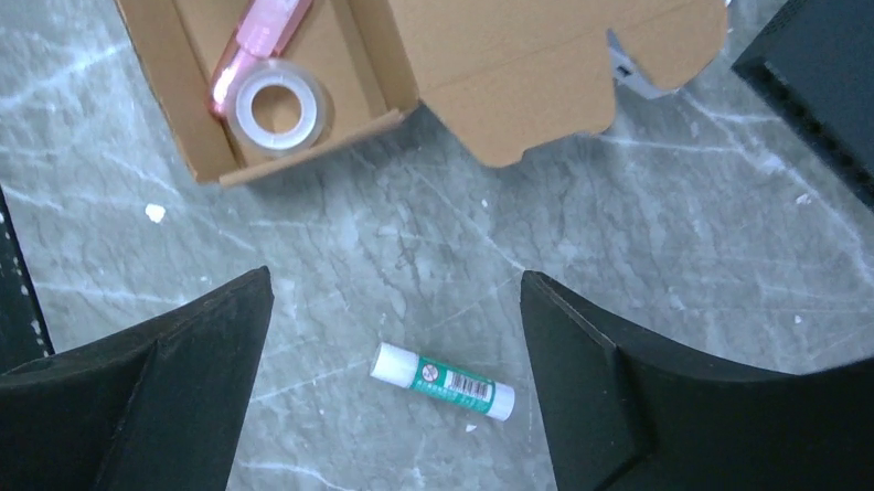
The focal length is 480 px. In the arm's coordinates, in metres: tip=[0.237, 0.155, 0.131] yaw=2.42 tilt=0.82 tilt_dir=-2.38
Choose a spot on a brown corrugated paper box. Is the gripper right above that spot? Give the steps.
Brown corrugated paper box: at (472, 38)
Where the gripper would land: (384, 245)
Error right in the picture ≈ 0.038 m
Error up in the picture ≈ 0.097 m
Picture right, in the arm's axes = (cos(yaw), sin(yaw)) = (cos(2.42), sin(2.42)) = (-0.751, 0.661)
Picture up, in the arm's axes = (-sin(yaw), cos(yaw)) = (-0.661, -0.751)
Move = error right × picture right + error up × picture up = 0.038 × (-0.751, 0.661) + 0.097 × (-0.661, -0.751) = (-0.093, -0.048) m
New position = tip + move = (0.237, 0.155) + (-0.093, -0.048) = (0.144, 0.107) m
Length of the move = √((-0.093)² + (-0.048)²) = 0.105 m
Lined up (within 0.02 m)? 0.105 ≥ 0.02, so no
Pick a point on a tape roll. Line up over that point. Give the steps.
Tape roll: at (274, 72)
Where the gripper would land: (384, 245)
Error right in the picture ≈ -0.055 m
Error up in the picture ≈ 0.090 m
Picture right, in the arm's axes = (cos(yaw), sin(yaw)) = (cos(2.42), sin(2.42)) = (-0.751, 0.661)
Picture up, in the arm's axes = (-sin(yaw), cos(yaw)) = (-0.661, -0.751)
Move = error right × picture right + error up × picture up = -0.055 × (-0.751, 0.661) + 0.090 × (-0.661, -0.751) = (-0.018, -0.104) m
New position = tip + move = (0.237, 0.155) + (-0.018, -0.104) = (0.219, 0.051) m
Length of the move = √((-0.018)² + (-0.104)²) = 0.106 m
Lined up already (within 0.02 m)? 0.106 ≥ 0.02, so no
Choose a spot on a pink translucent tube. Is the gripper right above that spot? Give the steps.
Pink translucent tube: at (280, 2)
Where the gripper would land: (384, 245)
Error right in the picture ≈ -0.052 m
Error up in the picture ≈ 0.126 m
Picture right, in the arm's axes = (cos(yaw), sin(yaw)) = (cos(2.42), sin(2.42)) = (-0.751, 0.661)
Picture up, in the arm's axes = (-sin(yaw), cos(yaw)) = (-0.661, -0.751)
Move = error right × picture right + error up × picture up = -0.052 × (-0.751, 0.661) + 0.126 × (-0.661, -0.751) = (-0.044, -0.129) m
New position = tip + move = (0.237, 0.155) + (-0.044, -0.129) = (0.193, 0.026) m
Length of the move = √((-0.044)² + (-0.129)²) = 0.136 m
Lined up (within 0.02 m)? 0.136 ≥ 0.02, so no
